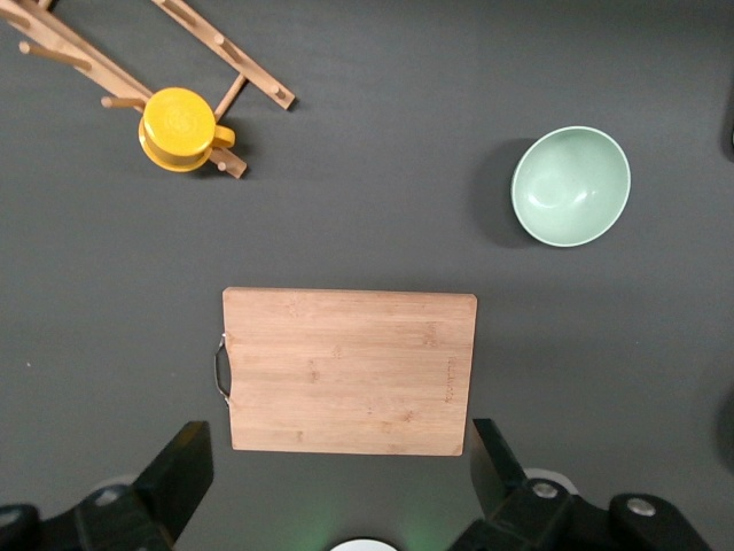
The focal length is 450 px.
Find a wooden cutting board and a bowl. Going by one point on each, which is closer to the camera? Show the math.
Wooden cutting board: at (342, 372), depth ≈ 60.7 cm
Bowl: at (571, 178), depth ≈ 54.5 cm
Comparison: 54.5 < 60.7
Answer: bowl
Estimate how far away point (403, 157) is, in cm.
55.0
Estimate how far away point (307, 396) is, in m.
0.618
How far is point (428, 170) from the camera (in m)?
0.554
